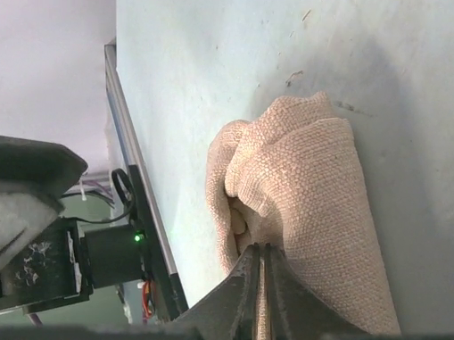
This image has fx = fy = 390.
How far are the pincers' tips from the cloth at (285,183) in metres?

~0.051 metres

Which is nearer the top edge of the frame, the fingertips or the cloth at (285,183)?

the cloth at (285,183)

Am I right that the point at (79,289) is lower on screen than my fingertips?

yes

